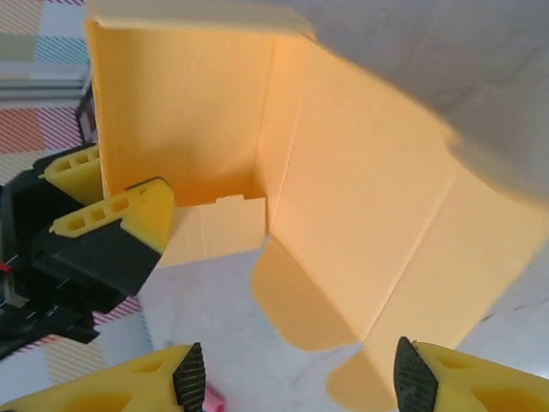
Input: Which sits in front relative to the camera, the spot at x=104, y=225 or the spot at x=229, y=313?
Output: Should be the spot at x=104, y=225.
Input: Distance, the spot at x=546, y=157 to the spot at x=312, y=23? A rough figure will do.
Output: Around 19 cm, point to point.
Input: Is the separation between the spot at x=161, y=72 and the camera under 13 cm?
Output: No.
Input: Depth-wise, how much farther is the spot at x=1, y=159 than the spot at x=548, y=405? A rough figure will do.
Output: My estimate is 70 cm.
